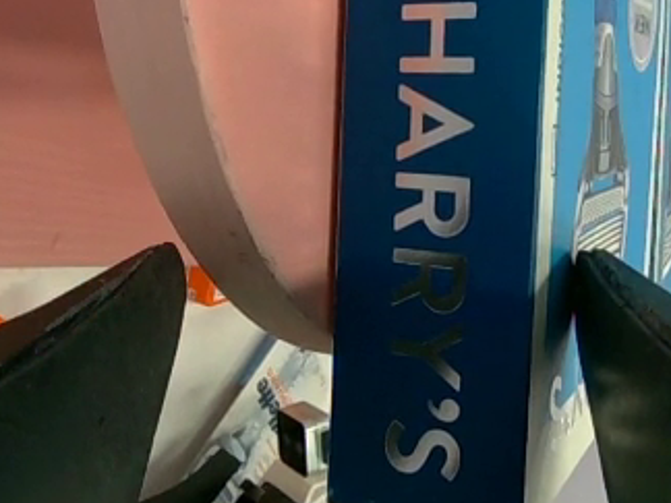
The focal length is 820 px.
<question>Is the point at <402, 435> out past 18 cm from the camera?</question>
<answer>no</answer>
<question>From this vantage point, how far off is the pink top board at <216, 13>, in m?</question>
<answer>Looks like 0.106 m.</answer>
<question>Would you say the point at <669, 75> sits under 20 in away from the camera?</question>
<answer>yes</answer>
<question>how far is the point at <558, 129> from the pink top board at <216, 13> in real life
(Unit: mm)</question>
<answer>approx 55 mm</answer>
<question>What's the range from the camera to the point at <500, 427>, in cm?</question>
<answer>It's about 12.5 cm away.</answer>
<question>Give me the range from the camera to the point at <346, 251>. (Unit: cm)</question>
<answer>I'd say 13.3 cm.</answer>
